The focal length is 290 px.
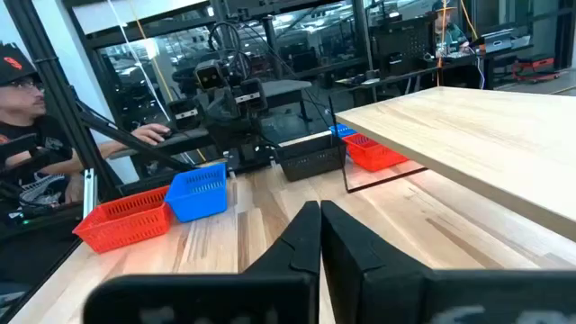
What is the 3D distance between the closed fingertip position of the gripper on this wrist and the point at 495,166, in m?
0.17

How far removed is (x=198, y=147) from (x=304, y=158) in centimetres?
62.5

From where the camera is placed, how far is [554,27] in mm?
3470

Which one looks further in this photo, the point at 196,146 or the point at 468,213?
the point at 196,146

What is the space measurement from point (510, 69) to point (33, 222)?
4.62 m

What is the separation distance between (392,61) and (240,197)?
2008 mm

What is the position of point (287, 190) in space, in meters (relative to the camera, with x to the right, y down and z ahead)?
(-0.011, 0.054, 0.593)

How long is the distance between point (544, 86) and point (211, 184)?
13.975 ft

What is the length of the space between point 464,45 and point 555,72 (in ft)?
6.44

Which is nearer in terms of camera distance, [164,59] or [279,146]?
[279,146]

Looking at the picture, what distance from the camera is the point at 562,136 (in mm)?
227

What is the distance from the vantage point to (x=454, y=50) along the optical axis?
2.53 meters

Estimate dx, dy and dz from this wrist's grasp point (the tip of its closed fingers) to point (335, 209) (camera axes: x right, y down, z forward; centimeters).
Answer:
(0.3, -0.3, -1.3)

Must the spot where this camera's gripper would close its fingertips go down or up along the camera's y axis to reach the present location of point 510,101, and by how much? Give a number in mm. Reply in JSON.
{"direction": "up", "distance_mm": 93}

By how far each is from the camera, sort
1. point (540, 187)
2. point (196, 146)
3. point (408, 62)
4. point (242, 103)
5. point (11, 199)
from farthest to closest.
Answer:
point (408, 62), point (196, 146), point (11, 199), point (242, 103), point (540, 187)

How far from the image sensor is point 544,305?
35 millimetres

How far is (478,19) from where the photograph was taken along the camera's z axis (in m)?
3.40

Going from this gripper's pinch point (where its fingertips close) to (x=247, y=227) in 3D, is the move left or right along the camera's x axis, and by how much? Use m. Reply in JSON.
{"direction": "left", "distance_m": 0.088}

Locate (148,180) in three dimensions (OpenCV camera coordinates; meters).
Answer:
(-0.377, 0.044, 0.758)

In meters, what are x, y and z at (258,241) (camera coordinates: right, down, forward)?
(-0.052, 0.118, 0.442)

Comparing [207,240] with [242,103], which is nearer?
[207,240]

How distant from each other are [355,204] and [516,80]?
14.048 ft

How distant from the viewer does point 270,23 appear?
153.8 cm

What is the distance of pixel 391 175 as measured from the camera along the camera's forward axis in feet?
1.81

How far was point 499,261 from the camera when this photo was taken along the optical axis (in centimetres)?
30.9

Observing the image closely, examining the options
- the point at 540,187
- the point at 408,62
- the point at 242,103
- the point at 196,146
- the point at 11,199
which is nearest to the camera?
the point at 540,187

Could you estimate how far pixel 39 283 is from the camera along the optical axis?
1.508ft
